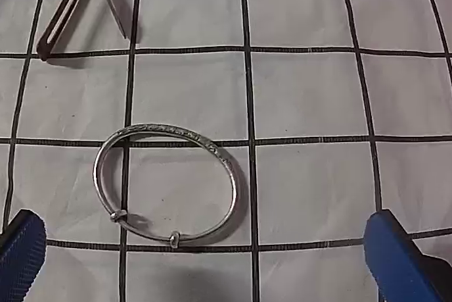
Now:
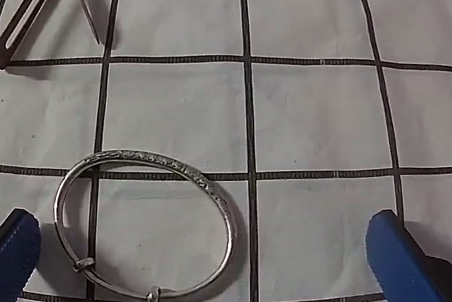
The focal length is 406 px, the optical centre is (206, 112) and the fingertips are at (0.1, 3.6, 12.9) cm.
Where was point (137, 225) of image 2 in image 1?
[160, 183]
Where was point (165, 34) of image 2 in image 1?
[180, 29]
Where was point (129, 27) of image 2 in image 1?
[150, 24]
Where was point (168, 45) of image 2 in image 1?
[183, 38]
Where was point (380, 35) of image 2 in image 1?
[360, 27]
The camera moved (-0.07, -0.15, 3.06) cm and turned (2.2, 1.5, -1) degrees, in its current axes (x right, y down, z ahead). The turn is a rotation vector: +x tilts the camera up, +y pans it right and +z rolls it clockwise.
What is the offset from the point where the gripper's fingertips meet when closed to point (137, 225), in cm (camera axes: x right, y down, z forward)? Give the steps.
Match in image 1: (160, 183)
Lens distortion: too large to triangulate
Depth by eye: about 11.2 cm
Right of the camera = (x - centre x) * depth / focal length = (137 - 206) * 11.2 / 406 = -1.9 cm
Down from the camera = (y - centre y) * depth / focal length = (225 - 112) * 11.2 / 406 = 3.1 cm
From the fingertips = (right, down, depth) - fingertips = (-1.9, 3.1, 11.2) - (0.1, 3.6, 12.9) = (-2.0, -0.5, -1.7) cm
Between the fingers? maybe
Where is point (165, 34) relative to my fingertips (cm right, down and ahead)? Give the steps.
Match in image 1: (180, 29)
Lens distortion: too large to triangulate
Depth by eye: about 13.6 cm
Right of the camera = (x - centre x) * depth / focal length = (165 - 206) * 13.6 / 406 = -1.4 cm
Down from the camera = (y - centre y) * depth / focal length = (34 - 112) * 13.6 / 406 = -2.6 cm
From the fingertips = (right, down, depth) - fingertips = (-1.4, -2.6, 13.6) - (0.1, 3.6, 12.9) = (-1.5, -6.2, 0.7) cm
Between the fingers? no
